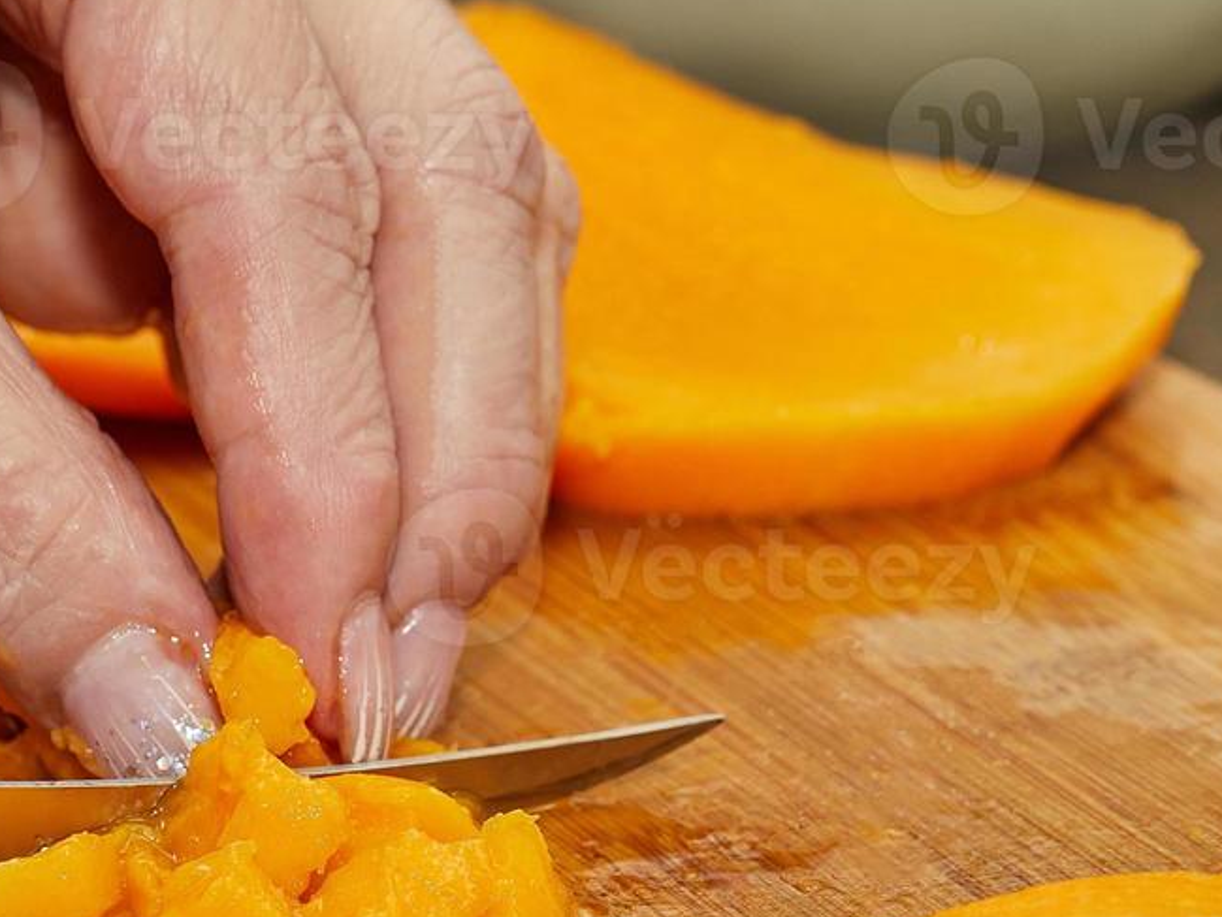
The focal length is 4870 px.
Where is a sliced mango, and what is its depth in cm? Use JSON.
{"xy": [784, 302], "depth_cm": 51.5}
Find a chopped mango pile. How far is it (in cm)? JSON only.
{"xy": [275, 885], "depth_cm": 40.1}
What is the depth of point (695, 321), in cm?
51.0
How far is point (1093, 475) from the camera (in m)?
0.498
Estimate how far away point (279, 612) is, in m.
0.437
